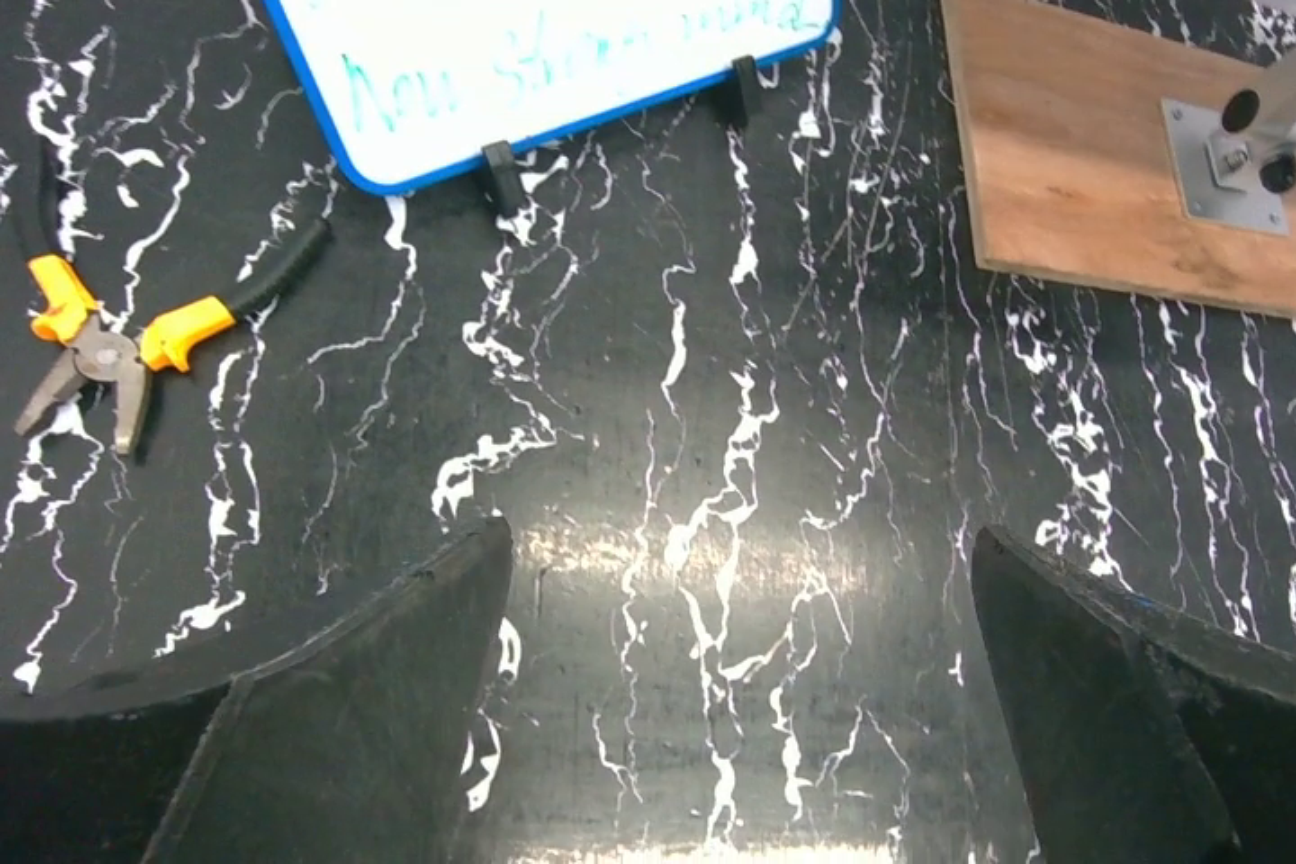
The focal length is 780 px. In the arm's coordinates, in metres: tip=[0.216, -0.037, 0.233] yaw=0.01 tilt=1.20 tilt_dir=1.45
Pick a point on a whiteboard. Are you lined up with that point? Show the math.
Whiteboard: pixel (436, 76)
Where the gripper would land if lowered vertically: (577, 618)
Offset right in the picture ≈ -0.086 m
Offset up in the picture ≈ 0.229 m
Picture right, in the arm's axes = (cos(yaw), sin(yaw)) = (cos(0.01), sin(0.01)) = (1.000, 0.010)
Picture up, in the arm's axes = (-sin(yaw), cos(yaw)) = (-0.010, 1.000)
Move = offset right × picture right + offset up × picture up = -0.086 × (1.000, 0.010) + 0.229 × (-0.010, 1.000) = (-0.088, 0.228) m
Target = tip + move = (0.216, -0.037) + (-0.088, 0.228) = (0.128, 0.191) m
Length of the move = √((-0.088)² + 0.228²) = 0.244 m
Lined up (within 0.02 m)? 0.244 ≥ 0.02, so no
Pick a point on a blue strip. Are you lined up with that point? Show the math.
Blue strip: pixel (531, 143)
Where the gripper would land if lowered vertically: (577, 618)
Offset right in the picture ≈ -0.042 m
Offset up in the picture ≈ 0.227 m
Picture right, in the arm's axes = (cos(yaw), sin(yaw)) = (cos(0.01), sin(0.01)) = (1.000, 0.010)
Picture up, in the arm's axes = (-sin(yaw), cos(yaw)) = (-0.010, 1.000)
Move = offset right × picture right + offset up × picture up = -0.042 × (1.000, 0.010) + 0.227 × (-0.010, 1.000) = (-0.044, 0.227) m
Target = tip + move = (0.216, -0.037) + (-0.044, 0.227) = (0.172, 0.190) m
Length of the move = √((-0.044)² + 0.227²) = 0.231 m
Lined up (within 0.02 m)? 0.231 ≥ 0.02, so no
